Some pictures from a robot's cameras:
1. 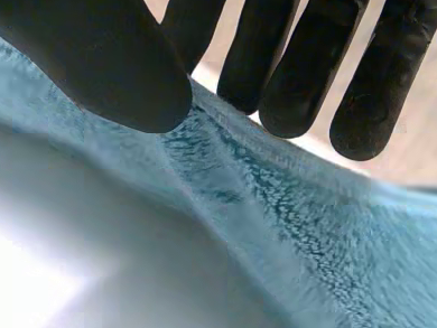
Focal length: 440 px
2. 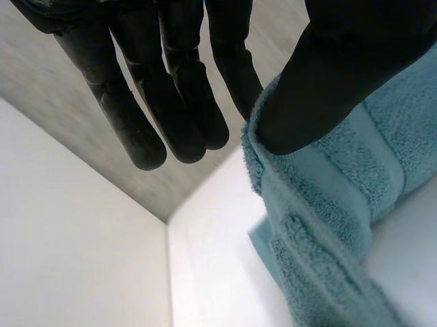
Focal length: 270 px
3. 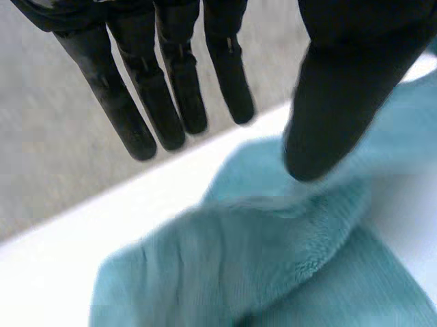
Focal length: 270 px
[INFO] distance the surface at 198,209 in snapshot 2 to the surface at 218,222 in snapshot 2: 12.5 cm.
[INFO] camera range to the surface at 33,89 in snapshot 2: 62.3 cm.
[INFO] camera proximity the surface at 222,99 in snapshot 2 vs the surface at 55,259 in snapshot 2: The surface at 55,259 in snapshot 2.
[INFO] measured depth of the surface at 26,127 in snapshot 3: 51.6 cm.
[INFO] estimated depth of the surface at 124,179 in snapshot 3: 61.2 cm.
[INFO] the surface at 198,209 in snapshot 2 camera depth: 67.6 cm.
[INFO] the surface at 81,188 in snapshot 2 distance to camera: 58.6 cm.
